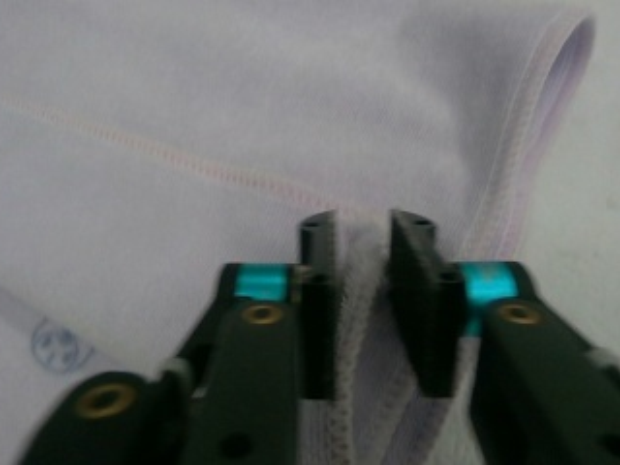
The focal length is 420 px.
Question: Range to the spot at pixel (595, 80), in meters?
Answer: 0.136 meters.

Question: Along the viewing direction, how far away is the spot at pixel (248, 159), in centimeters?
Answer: 13.6 centimeters.

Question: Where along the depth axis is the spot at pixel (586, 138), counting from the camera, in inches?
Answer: 5.0 inches.

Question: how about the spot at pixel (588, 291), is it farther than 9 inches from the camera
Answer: No.

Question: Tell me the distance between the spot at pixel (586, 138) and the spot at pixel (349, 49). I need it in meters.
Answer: 0.082 meters.

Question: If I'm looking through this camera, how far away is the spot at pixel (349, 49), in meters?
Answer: 0.148 meters.

